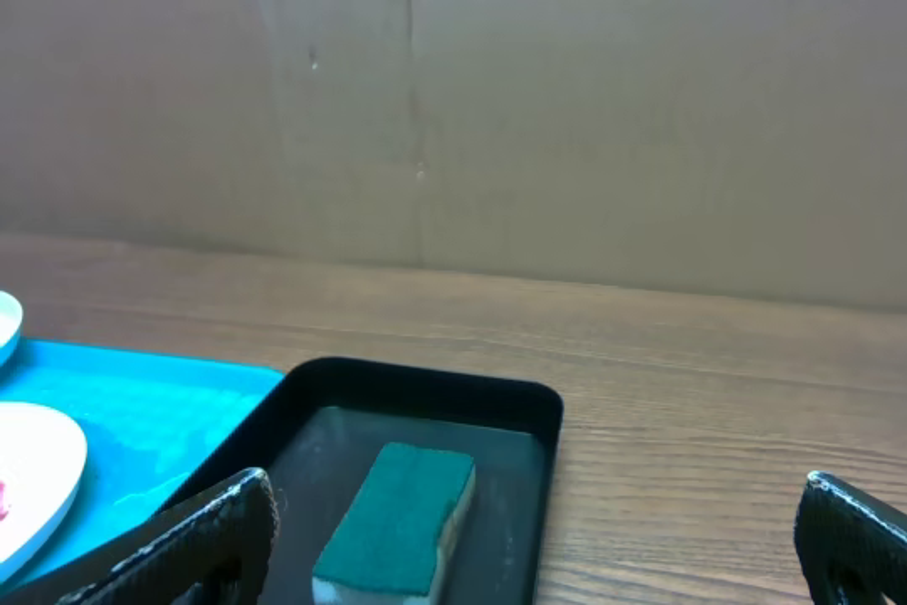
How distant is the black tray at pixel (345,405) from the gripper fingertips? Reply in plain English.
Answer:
The black tray lies roughly 13.0 inches from the fingertips.
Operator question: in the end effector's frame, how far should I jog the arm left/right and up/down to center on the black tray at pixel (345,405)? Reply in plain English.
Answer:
To center the black tray at pixel (345,405) on the tool axis, the gripper moves 5.4 inches left and 6.4 inches down.
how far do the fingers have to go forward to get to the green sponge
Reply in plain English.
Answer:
To be level with the green sponge, the gripper must still advance 4.2 inches.
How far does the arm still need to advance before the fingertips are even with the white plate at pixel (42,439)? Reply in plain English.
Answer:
In the gripper's forward direction, the gap from the tips to the white plate at pixel (42,439) measures 7.8 inches.
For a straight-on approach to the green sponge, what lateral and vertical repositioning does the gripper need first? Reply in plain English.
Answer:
In the wrist camera view, aligning the jaws with the green sponge takes a move of 2.8 inches left and 5.7 inches down.
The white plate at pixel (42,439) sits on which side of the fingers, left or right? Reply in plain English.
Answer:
Measured against the claw, the white plate at pixel (42,439) lies left.
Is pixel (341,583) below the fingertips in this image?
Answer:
Yes.
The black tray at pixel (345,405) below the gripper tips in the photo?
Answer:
No.
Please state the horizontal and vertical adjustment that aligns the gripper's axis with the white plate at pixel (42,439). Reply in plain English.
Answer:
The sideways and vertical offset from the gripper's axis to the white plate at pixel (42,439) is 12.2 inches left and 5.9 inches down.
